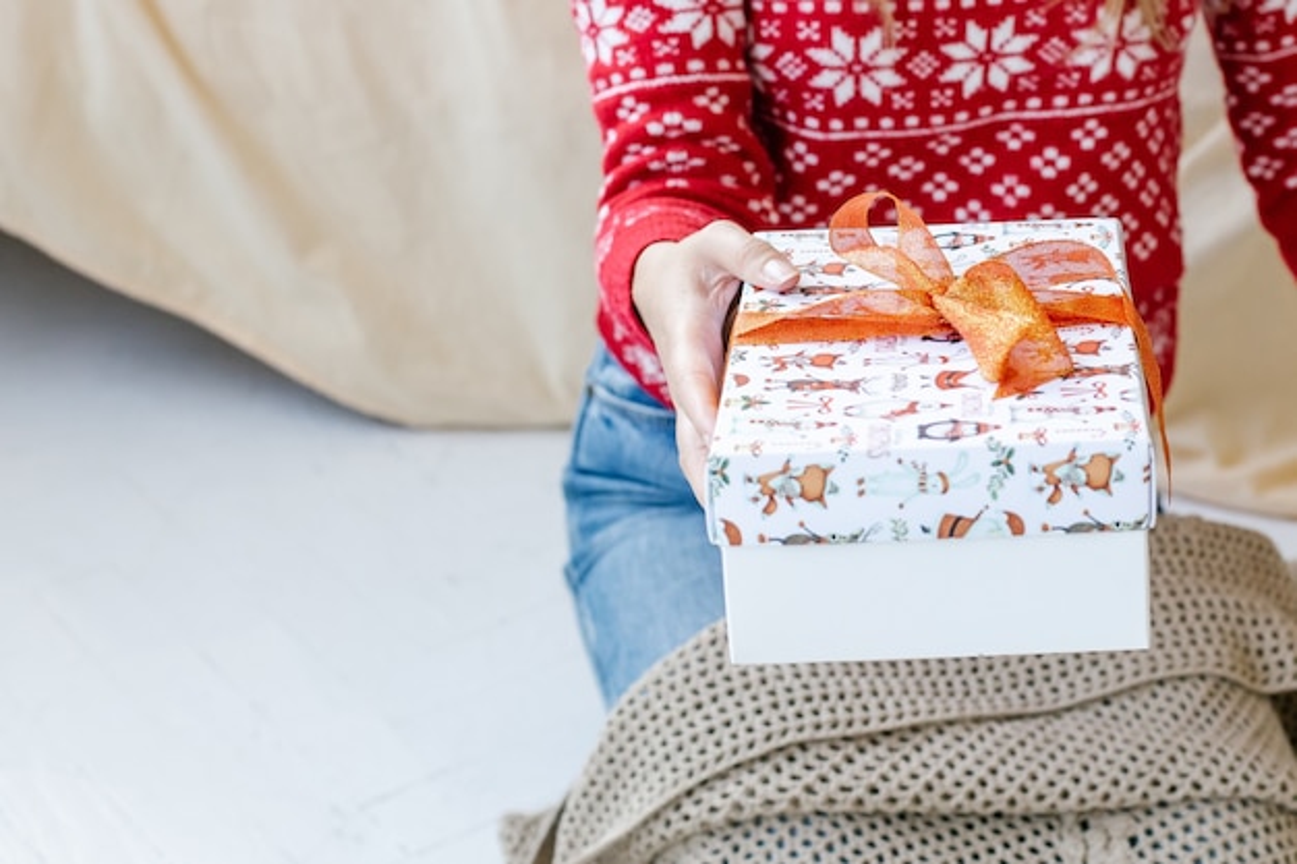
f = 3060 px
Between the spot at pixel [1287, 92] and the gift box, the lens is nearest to the gift box.
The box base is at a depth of 1.35 meters.
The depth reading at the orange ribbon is 1.39 meters.
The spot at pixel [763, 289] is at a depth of 1.45 meters.
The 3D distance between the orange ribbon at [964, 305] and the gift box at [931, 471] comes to 0.12 meters.
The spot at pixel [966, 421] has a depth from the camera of 1.31 meters.
